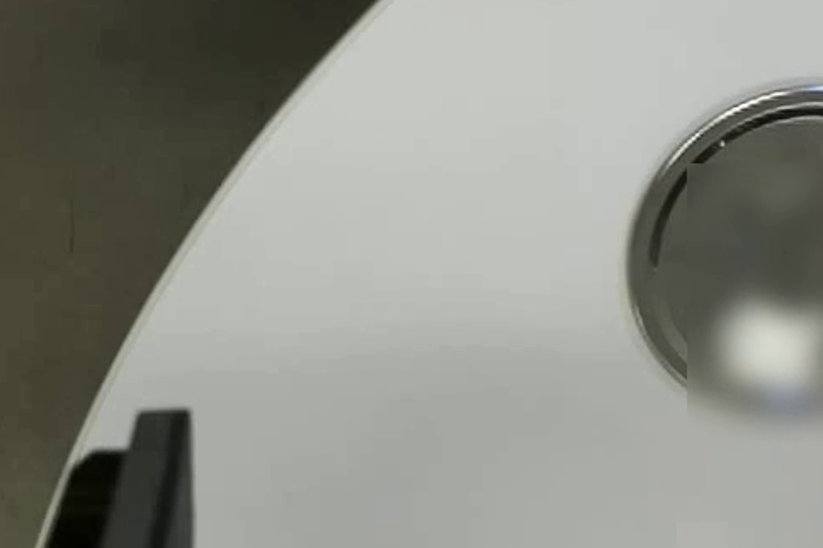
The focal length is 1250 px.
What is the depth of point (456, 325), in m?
0.391
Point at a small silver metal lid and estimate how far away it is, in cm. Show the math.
Pixel: (803, 249)
Edge pixels: (802, 89), (802, 412)
Span in pixels = 412 - 89 = 323 px
Actual span ≈ 10.0 cm
Distance from the camera = focal length * actual span / span in pixels = 1250 * 10.0 / 323 = 38.7 cm
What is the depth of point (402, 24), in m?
0.369
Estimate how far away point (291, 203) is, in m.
0.384
